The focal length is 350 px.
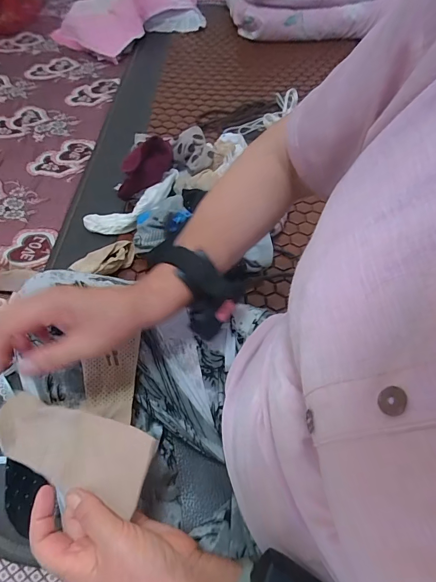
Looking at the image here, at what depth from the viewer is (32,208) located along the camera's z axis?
0.71 meters

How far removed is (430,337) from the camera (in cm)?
15.0

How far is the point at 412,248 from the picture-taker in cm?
17.0

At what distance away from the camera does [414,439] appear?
143mm

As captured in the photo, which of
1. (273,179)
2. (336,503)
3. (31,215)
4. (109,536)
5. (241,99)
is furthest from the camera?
(241,99)

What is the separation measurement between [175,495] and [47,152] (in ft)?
2.65

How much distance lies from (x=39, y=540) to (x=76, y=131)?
0.91 m

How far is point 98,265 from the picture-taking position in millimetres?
573

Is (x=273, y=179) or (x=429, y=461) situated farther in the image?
(x=273, y=179)

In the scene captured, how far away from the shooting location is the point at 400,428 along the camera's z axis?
149 millimetres

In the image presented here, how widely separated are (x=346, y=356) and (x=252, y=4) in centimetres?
130.2

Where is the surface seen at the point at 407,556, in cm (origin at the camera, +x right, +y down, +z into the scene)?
(7.2, 10.2, 13.3)

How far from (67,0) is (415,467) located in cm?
200.3

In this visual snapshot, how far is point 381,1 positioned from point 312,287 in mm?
1349

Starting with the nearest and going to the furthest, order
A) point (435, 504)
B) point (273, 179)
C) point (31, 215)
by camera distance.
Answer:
point (435, 504)
point (273, 179)
point (31, 215)

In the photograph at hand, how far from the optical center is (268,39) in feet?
3.85

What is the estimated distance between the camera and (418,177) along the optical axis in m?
0.18

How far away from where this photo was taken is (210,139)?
0.89m

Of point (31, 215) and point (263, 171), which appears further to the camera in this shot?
point (31, 215)

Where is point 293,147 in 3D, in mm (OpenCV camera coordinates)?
(64, -124, 330)

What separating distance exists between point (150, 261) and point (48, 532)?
406mm

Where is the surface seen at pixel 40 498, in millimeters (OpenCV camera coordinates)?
(-155, 182, 277)

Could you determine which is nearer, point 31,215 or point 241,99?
point 31,215
